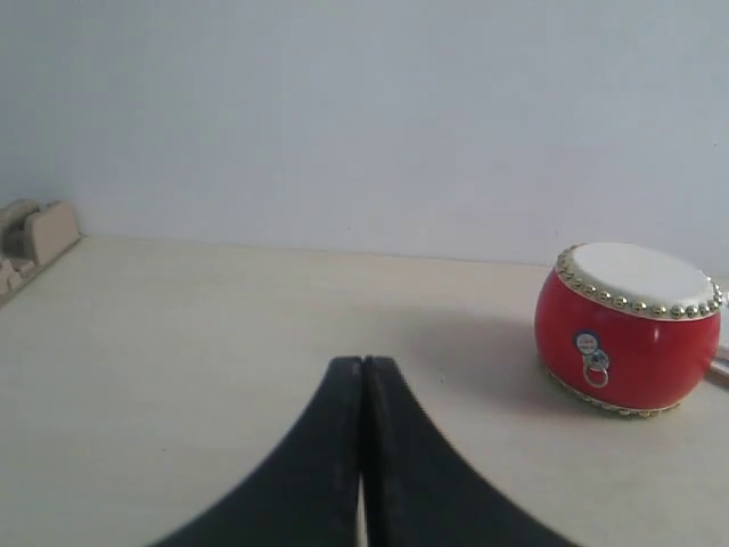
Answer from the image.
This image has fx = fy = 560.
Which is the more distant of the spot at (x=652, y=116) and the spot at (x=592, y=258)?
spot at (x=652, y=116)

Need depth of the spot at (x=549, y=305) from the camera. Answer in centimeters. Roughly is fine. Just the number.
47

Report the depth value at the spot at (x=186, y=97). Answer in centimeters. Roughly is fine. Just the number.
63

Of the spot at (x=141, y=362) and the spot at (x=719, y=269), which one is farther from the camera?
spot at (x=719, y=269)

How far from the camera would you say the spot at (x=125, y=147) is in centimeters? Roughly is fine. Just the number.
66

